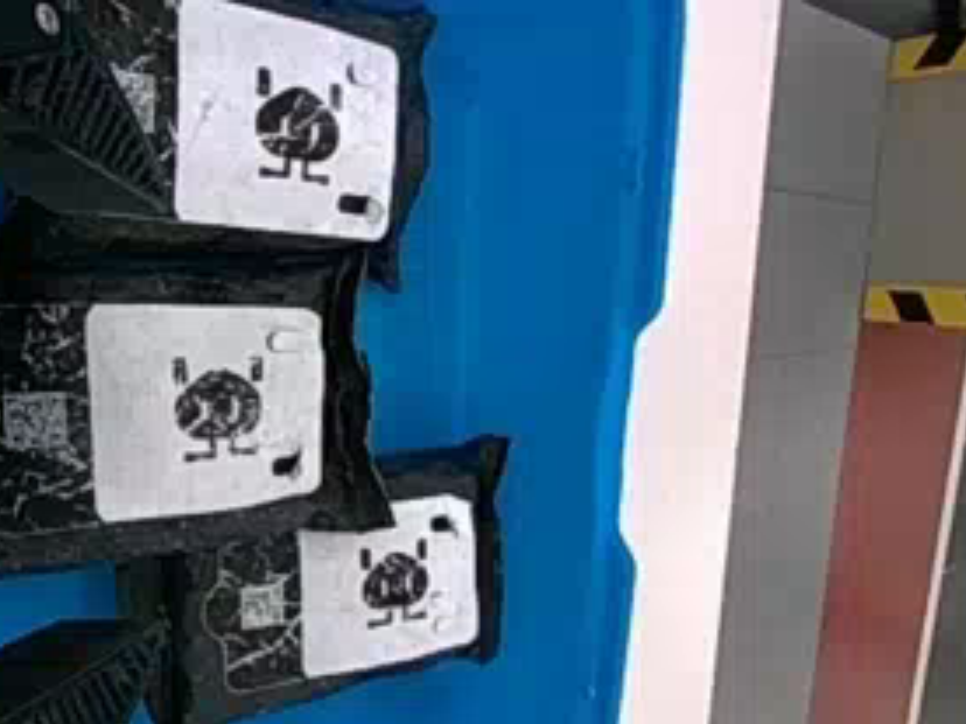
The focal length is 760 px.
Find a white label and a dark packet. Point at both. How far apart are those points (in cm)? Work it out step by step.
White label: pixel (204, 372), depth ≈ 20.4 cm
Dark packet: pixel (292, 152), depth ≈ 20.8 cm
Difference across the image ≈ 6.5 cm
Depth difference = 20.8 - 20.4 = 0.4 cm
Total distance = √(difference across the image² + depth difference²) = √(6.5² + 0.4²) = 6.5 cm
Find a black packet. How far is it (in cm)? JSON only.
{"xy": [124, 410], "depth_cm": 19.3}
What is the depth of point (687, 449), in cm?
41.4
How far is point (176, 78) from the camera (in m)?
0.186
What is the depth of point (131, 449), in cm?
19.5
